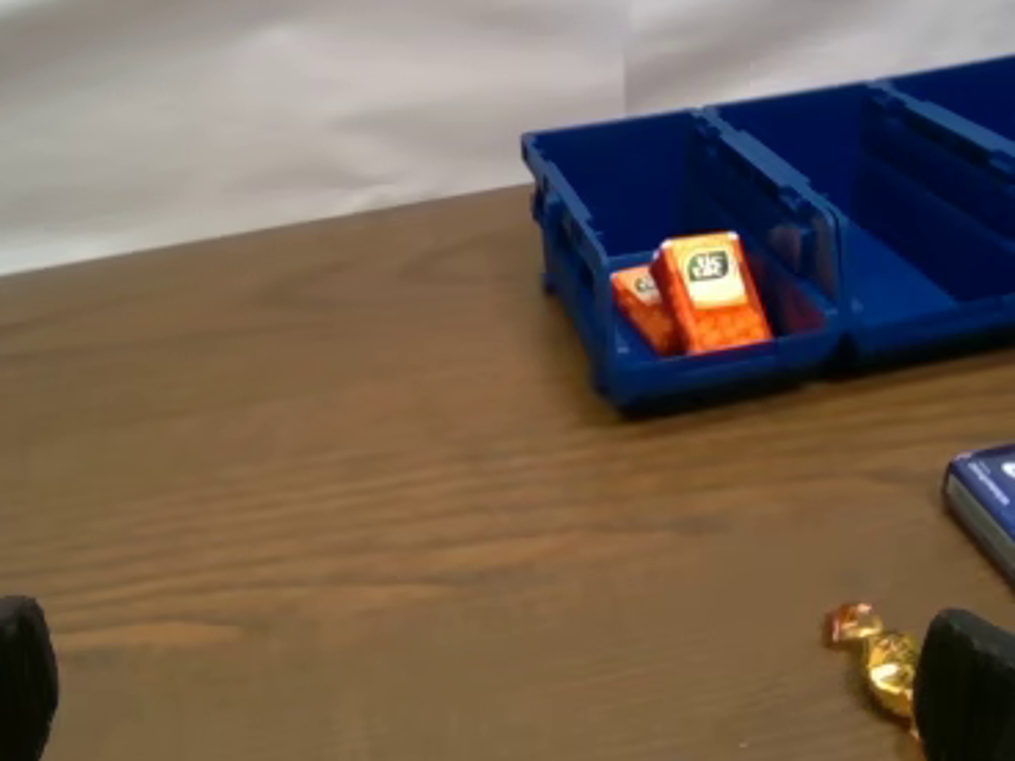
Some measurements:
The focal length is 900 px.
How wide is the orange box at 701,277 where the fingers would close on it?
Just about 0.038 meters.
